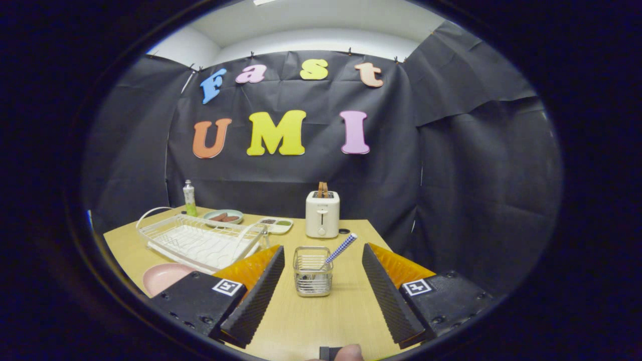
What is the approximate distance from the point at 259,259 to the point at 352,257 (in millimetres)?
384

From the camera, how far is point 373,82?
866 millimetres

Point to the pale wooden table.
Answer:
[321, 321]

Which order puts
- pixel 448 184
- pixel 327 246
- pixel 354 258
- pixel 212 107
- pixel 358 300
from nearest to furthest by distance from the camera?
pixel 358 300, pixel 354 258, pixel 327 246, pixel 448 184, pixel 212 107

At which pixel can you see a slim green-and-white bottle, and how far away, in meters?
(188, 199), 0.572 meters

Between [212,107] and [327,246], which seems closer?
[327,246]

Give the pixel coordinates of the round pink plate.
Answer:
[162,277]

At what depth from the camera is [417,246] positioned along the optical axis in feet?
2.739

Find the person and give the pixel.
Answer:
(350, 353)

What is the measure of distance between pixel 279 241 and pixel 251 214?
461mm

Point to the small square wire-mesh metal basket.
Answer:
(313, 277)

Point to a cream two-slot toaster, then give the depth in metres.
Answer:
(323, 214), 0.549 metres

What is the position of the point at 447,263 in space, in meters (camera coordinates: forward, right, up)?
(0.530, 0.609, -0.454)

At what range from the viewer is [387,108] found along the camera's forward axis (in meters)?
0.888

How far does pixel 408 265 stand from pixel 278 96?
1.100 m

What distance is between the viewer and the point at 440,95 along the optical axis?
57.6cm

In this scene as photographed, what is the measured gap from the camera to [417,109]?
838mm

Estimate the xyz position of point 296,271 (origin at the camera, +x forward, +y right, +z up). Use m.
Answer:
(0.254, -0.054, -0.184)

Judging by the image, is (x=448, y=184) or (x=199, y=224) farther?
(x=448, y=184)

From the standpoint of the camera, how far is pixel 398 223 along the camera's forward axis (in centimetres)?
95.3

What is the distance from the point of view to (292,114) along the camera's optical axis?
87.2cm

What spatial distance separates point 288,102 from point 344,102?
13.77 inches

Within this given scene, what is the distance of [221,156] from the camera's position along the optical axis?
0.843m
